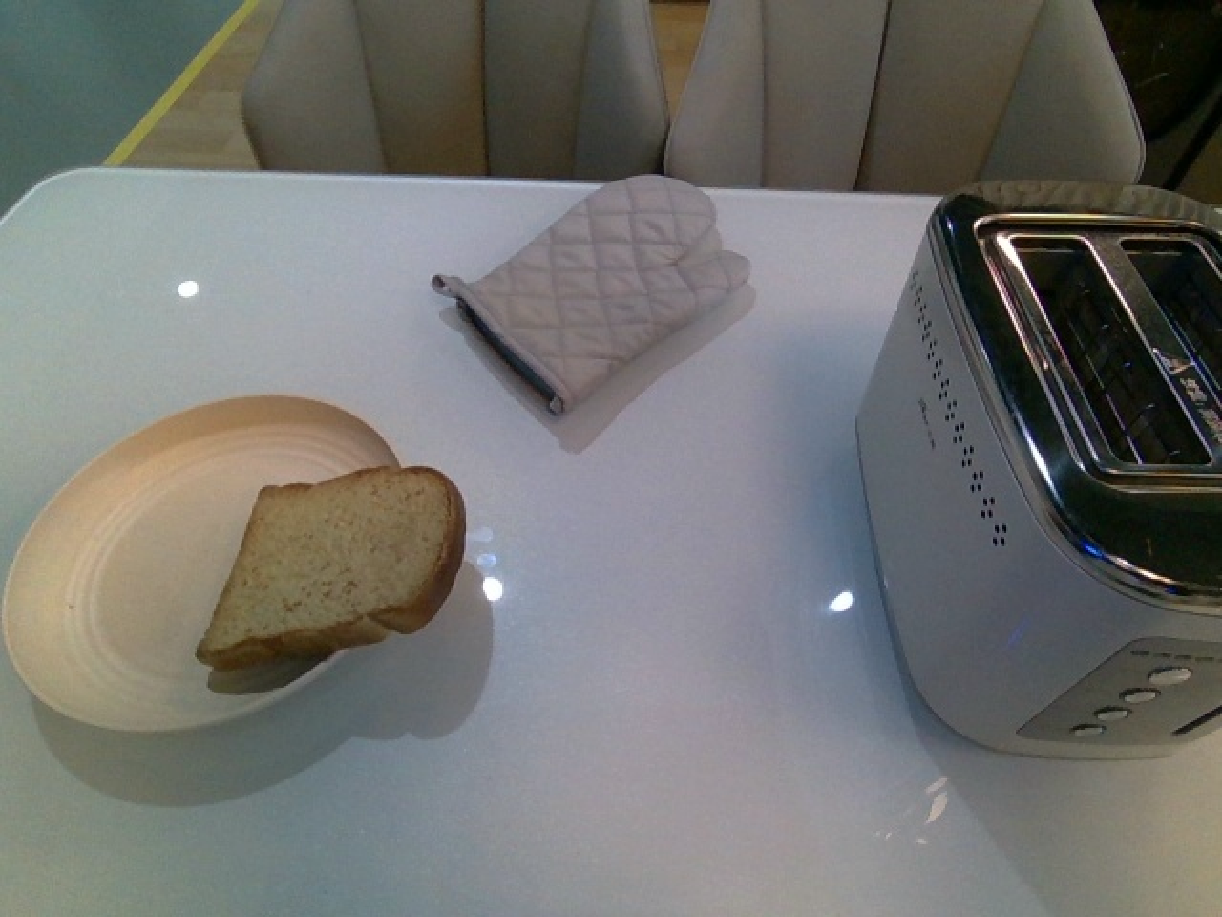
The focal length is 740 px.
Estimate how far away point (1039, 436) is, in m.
0.286
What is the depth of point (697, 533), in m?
0.490
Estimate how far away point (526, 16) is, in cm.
91.8
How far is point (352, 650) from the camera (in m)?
0.390
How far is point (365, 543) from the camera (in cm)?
41.2
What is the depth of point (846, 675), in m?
0.430
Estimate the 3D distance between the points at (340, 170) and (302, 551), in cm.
67.3
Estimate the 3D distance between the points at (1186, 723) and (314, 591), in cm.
42.1
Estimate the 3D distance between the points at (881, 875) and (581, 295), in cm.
42.2
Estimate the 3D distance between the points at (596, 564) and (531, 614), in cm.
5.0
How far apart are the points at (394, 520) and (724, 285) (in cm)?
33.3
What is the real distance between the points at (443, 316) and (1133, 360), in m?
0.475
